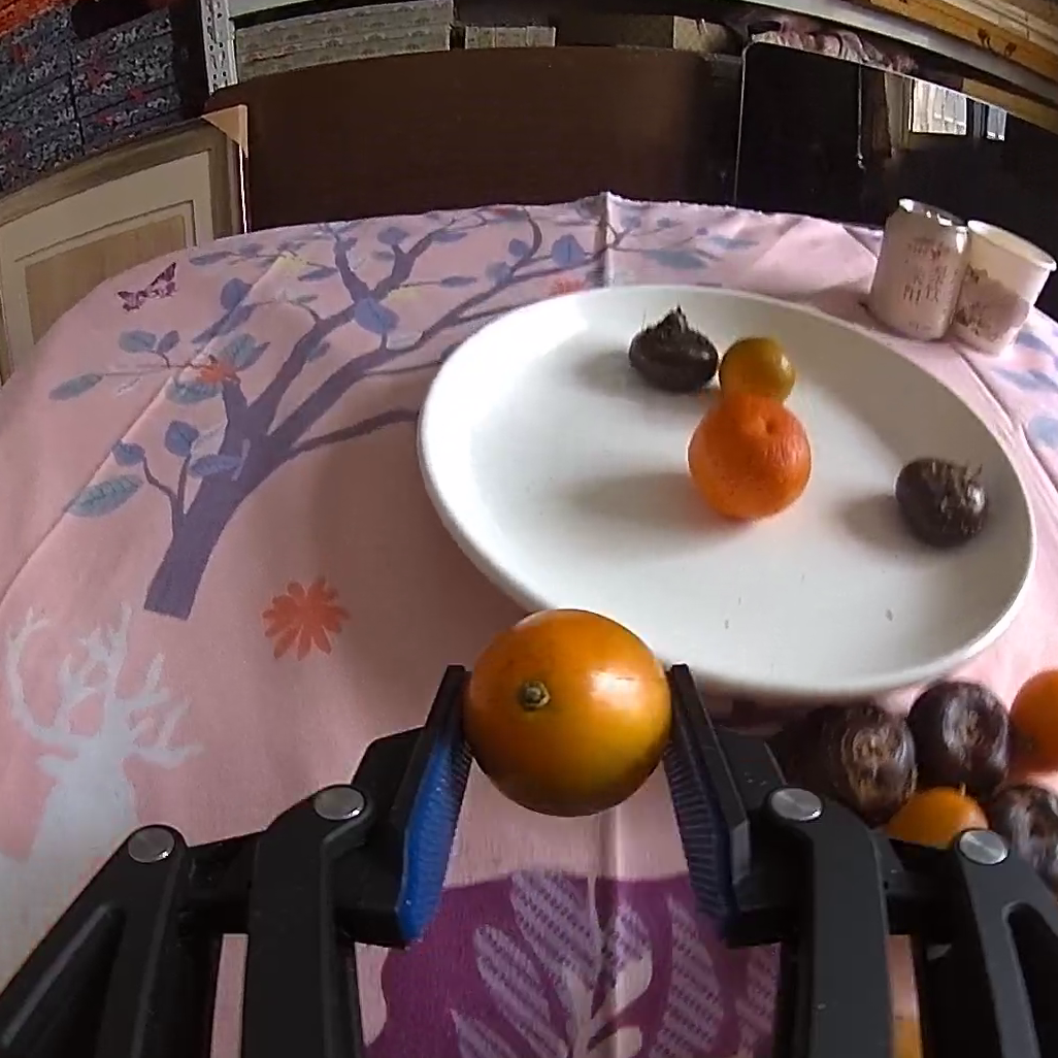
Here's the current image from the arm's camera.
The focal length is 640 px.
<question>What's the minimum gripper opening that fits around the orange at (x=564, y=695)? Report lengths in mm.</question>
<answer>35 mm</answer>
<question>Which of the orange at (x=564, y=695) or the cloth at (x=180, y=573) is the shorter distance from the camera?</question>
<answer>The orange</answer>
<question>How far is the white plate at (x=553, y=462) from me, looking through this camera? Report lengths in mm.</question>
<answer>259 mm</answer>
